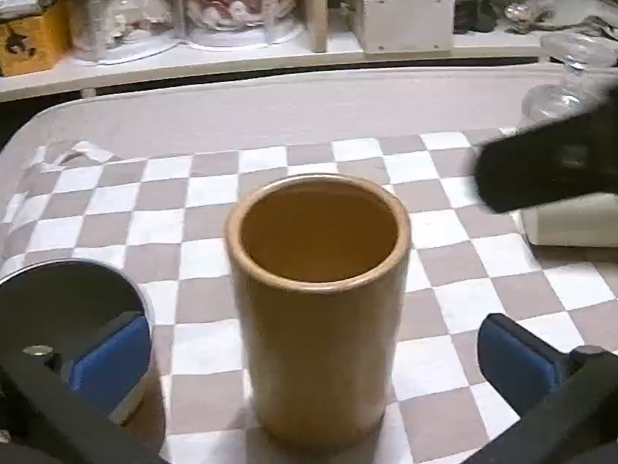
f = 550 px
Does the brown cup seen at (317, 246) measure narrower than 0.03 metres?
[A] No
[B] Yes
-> [A] No
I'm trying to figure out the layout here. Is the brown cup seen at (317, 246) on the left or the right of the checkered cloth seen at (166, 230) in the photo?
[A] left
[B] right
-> [B] right
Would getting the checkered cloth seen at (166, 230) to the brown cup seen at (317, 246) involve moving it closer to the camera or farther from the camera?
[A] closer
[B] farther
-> [A] closer
